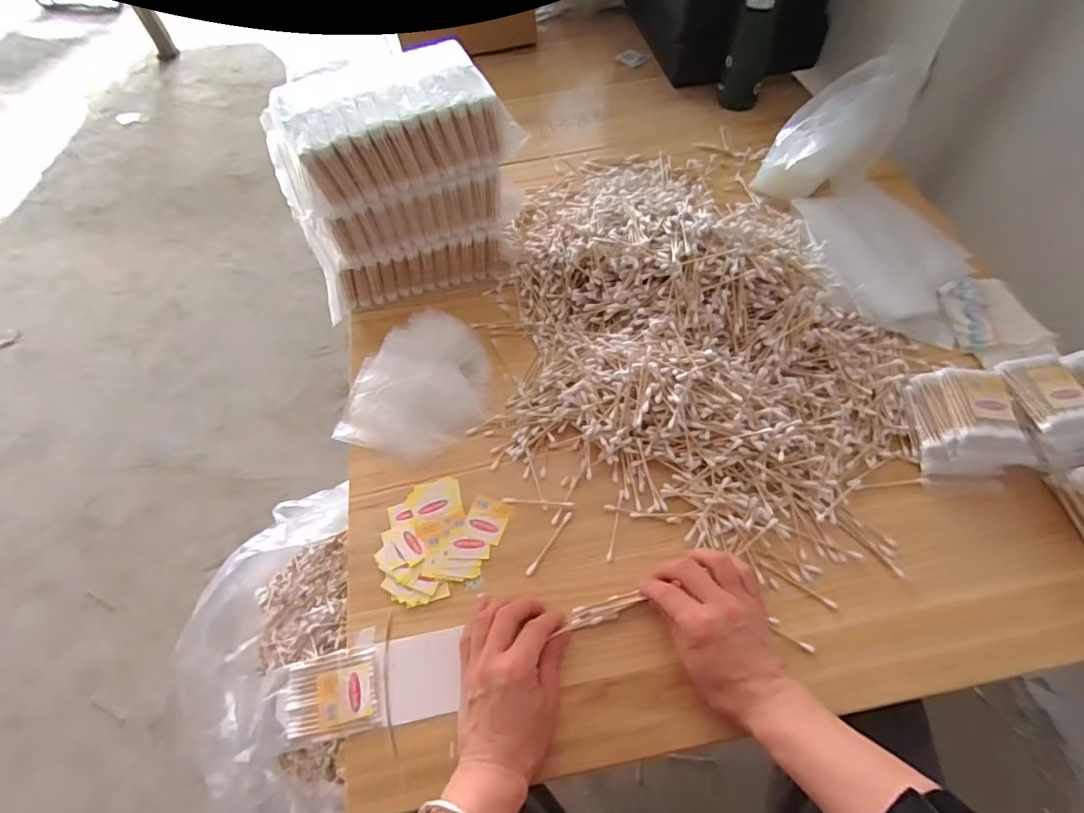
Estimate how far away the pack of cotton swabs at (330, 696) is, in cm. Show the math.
Opposite edges: (276, 708), (383, 684)
Physical size ≈ 8.7 cm
Size in pixels = √((383 - 276)² + (708 - 684)²) = 110 px
Focal length ≈ 540 px
Distance = focal length · physical size / size in pixels = 540 · 8.7 / 110 = 42.7 cm
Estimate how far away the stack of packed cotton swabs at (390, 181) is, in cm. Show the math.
Opposite edges: (287, 202), (523, 131)
Physical size ≈ 26.9 cm
Size in pixels = √((523 - 287)² + (202 - 131)²) = 246 px
Distance = focal length · physical size / size in pixels = 540 · 26.9 / 246 = 59.0 cm
